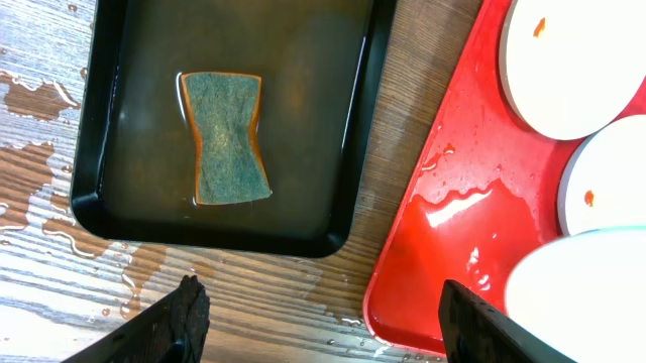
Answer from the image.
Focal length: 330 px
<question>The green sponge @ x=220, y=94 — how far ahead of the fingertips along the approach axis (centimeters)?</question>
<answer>About 15.6cm.</answer>
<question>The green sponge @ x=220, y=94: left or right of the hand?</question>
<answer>Easy: left.</answer>
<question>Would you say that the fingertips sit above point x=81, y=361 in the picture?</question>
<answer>Yes.</answer>
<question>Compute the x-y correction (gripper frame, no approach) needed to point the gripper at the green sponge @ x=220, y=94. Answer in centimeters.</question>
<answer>The gripper should go 7.0cm to the left and 2.8cm up.</answer>
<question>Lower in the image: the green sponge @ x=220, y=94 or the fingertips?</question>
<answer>In the image, the fingertips appear lower than the green sponge @ x=220, y=94.</answer>
